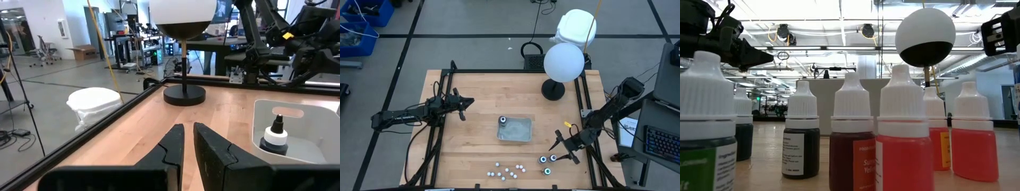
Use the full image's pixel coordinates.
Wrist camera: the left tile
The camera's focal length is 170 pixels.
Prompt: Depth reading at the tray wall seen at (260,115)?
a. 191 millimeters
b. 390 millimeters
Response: b. 390 millimeters

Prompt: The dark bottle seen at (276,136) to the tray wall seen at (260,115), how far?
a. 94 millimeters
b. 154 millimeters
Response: b. 154 millimeters

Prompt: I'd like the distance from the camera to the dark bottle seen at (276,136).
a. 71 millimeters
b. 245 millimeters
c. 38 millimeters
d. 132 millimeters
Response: b. 245 millimeters

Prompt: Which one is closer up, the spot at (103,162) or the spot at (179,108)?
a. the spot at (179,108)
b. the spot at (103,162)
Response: b. the spot at (103,162)

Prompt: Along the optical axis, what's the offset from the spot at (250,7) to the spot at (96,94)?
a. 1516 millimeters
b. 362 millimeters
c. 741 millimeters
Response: c. 741 millimeters

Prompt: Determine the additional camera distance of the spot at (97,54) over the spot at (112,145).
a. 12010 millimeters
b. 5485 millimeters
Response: b. 5485 millimeters

